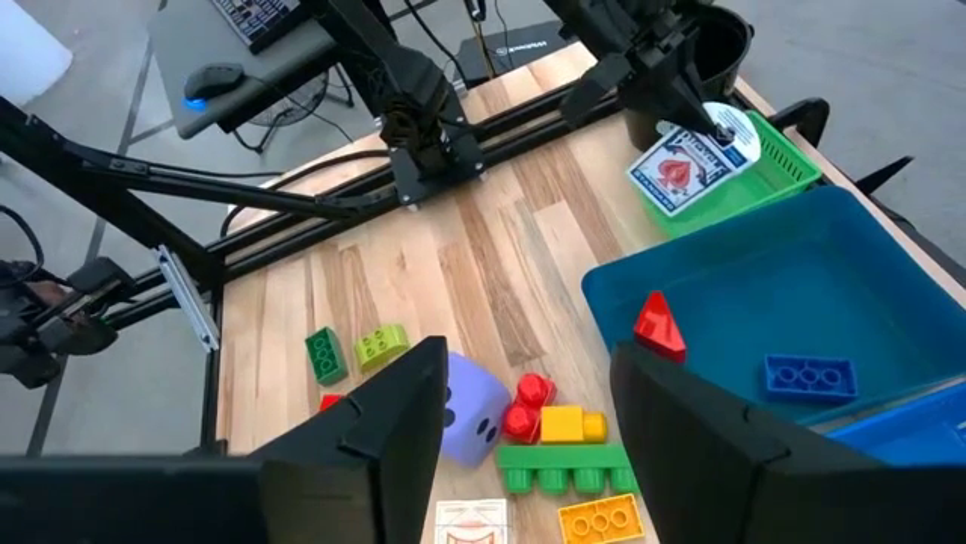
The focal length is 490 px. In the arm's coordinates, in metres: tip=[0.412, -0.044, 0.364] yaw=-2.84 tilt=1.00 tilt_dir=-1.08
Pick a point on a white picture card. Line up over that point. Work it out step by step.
White picture card: pixel (687, 160)
Going straight down, the gripper lands: below the picture
Error right in the picture ≈ 0.115 m
Error up in the picture ≈ 0.311 m
Picture right, in the arm's axes = (cos(yaw), sin(yaw)) = (cos(-2.84), sin(-2.84)) = (-0.955, -0.297)
Picture up, in the arm's axes = (-sin(yaw), cos(yaw)) = (0.297, -0.955)
Move = error right × picture right + error up × picture up = 0.115 × (-0.955, -0.297) + 0.311 × (0.297, -0.955) = (-0.017, -0.331) m
Target = tip + move = (0.412, -0.044) + (-0.017, -0.331) = (0.395, -0.375) m
Length of the move = √((-0.017)² + (-0.331)²) = 0.331 m
Lined up already (within 0.02 m)? 0.331 ≥ 0.02, so no
